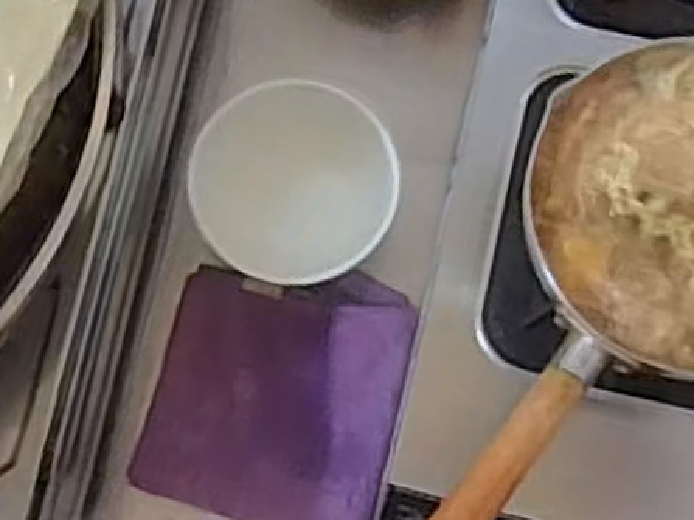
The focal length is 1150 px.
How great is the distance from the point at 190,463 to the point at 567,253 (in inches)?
11.41

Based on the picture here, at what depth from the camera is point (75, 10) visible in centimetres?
54.6

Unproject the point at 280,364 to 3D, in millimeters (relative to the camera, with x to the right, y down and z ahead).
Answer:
(-45, 67, 753)

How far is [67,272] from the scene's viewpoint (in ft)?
2.12

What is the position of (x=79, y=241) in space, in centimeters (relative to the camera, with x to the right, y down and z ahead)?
(-15.2, -1.1, 64.6)

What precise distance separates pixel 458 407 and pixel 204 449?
0.594 ft

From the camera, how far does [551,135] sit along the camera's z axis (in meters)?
0.62

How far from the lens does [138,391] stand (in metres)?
0.77

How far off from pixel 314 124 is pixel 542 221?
0.781ft

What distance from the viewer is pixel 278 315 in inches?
29.81

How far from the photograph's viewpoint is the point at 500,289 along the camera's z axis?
2.205ft

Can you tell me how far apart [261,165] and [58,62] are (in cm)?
26.0

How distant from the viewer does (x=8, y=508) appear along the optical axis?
628 millimetres

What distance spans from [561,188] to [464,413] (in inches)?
5.64

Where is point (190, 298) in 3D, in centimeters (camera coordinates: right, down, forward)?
(-10.7, 2.6, 77.2)

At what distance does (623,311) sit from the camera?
0.61 metres

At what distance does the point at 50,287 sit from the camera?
2.130ft
